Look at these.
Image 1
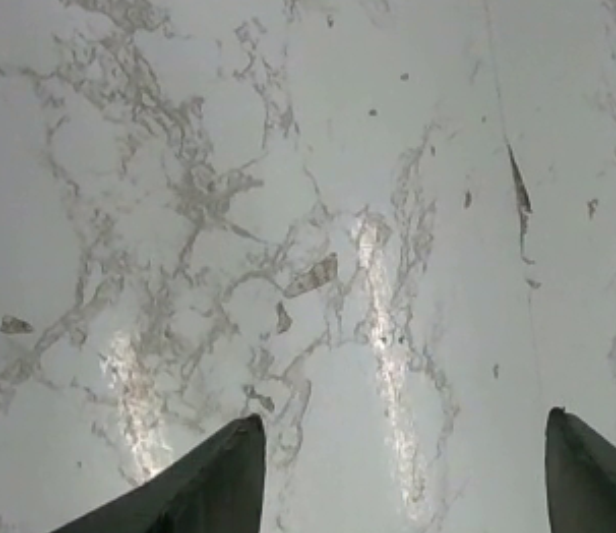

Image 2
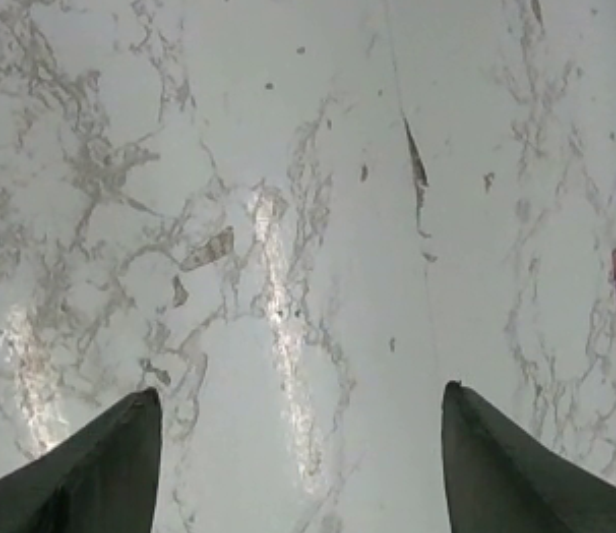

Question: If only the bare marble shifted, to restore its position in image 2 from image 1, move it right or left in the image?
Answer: left

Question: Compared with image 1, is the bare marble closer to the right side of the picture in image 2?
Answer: no

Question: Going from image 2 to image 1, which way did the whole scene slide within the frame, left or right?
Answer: right

